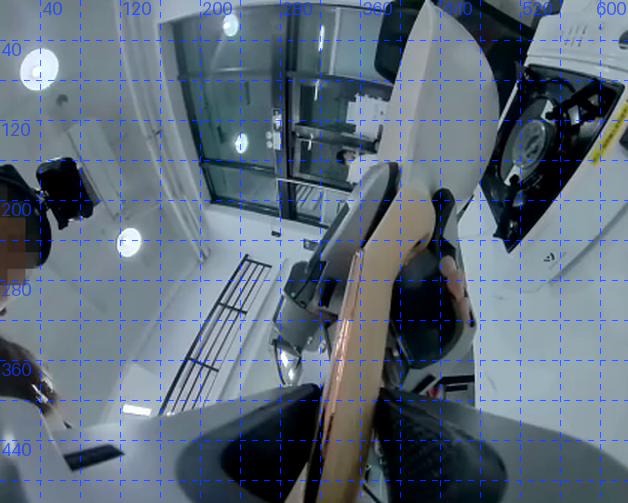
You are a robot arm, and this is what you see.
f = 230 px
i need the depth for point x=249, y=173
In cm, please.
approx. 417 centimetres

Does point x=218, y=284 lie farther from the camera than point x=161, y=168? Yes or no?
yes

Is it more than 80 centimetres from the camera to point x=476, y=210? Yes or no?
no

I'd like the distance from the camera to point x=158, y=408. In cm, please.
approx. 320 centimetres

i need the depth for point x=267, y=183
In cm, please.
approx. 424 centimetres

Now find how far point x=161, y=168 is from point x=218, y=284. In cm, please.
approx. 253 centimetres

